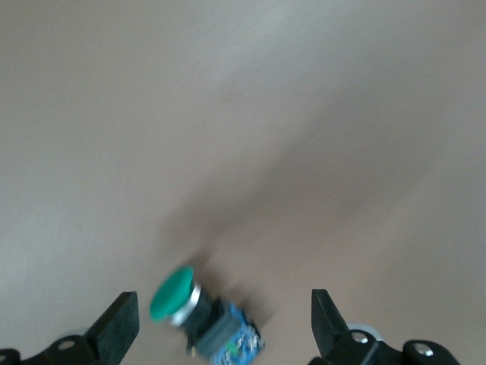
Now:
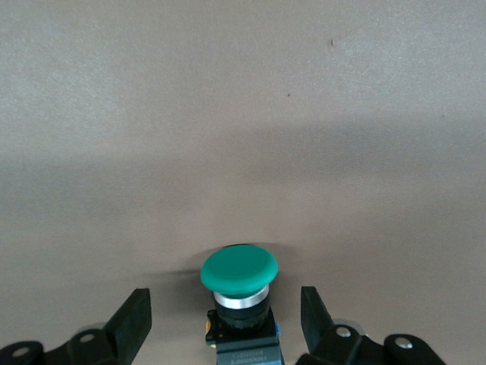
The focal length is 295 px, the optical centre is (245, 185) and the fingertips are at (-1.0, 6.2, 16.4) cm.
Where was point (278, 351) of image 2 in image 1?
[238, 319]
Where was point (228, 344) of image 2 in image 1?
[201, 340]
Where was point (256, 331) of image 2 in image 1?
[213, 317]
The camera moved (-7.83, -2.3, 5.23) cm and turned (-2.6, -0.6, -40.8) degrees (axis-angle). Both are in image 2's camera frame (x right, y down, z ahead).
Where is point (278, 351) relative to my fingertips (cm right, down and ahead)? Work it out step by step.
Same point in image 1: (238, 319)
Lens distortion: small
With the camera's turn undone = (238, 319) rotated by (2.6, 0.6, 40.8) degrees = (161, 269)
Parallax in x = 161 − 278 = -117 px
Pixels from centre = 161 − 245 = -84 px
Depth = (focal length × move right − pixels from centre × move ahead) / parallax = (295 × (-7.83) − (-84) × 5.23) / (-117) = (-2309.85 − (-439.32)) / (-117) = -1870.53 / (-117) = 16.0 cm
Right of the camera = (x − centre x) × depth / focal length = (278 − 245) × 16.0 / 295 = 1.8 cm
Down from the camera = (y − centre y) × depth / focal length = (351 − 185) × 16.0 / 295 = 9.0 cm
Offset = (right, down, depth) − fingertips = (1.8, 9.0, 16.0) − (-1.0, 6.2, 16.4) = (2.8, 2.8, -0.4) cm
Between the fingers? no
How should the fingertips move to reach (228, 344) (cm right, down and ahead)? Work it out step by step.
Same point in image 1: (201, 340)
Lens distortion: small
With the camera's turn undone = (201, 340) rotated by (2.6, 0.6, 40.8) degrees = (121, 261)
Parallax in x = 121 − 228 = -107 px
Pixels from centre = 121 − 245 = -124 px
Depth = (focal length × move right − pixels from centre × move ahead) / parallax = (295 × (-7.83) − (-124) × 5.23) / (-107) = (-2309.85 − (-648.52)) / (-107) = -1661.33 / (-107) = 15.5 cm
Right of the camera = (x − centre x) × depth / focal length = (228 − 245) × 15.5 / 295 = -0.9 cm
Down from the camera = (y − centre y) × depth / focal length = (344 − 185) × 15.5 / 295 = 8.4 cm
Offset = (right, down, depth) − fingertips = (-0.9, 8.4, 15.5) − (-1.0, 6.2, 16.4) = (0.1, 2.2, -0.9) cm
Between the fingers? no
